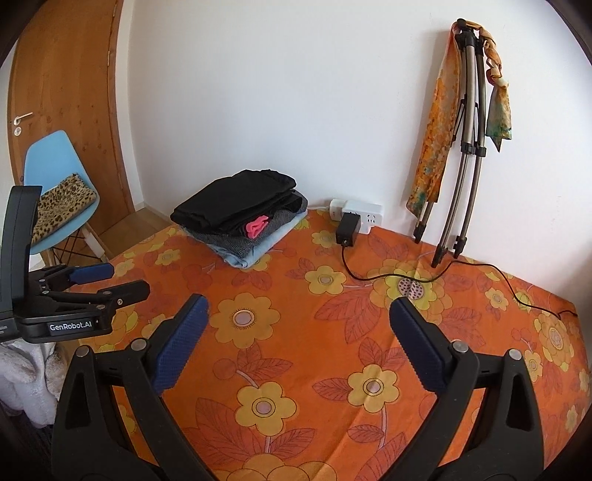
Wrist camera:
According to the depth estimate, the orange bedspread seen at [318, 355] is 26 centimetres from the camera.
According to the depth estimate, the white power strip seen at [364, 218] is 48 centimetres from the camera.
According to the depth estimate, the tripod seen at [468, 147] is 29 centimetres from the camera.
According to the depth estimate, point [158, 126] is 90 centimetres from the camera.
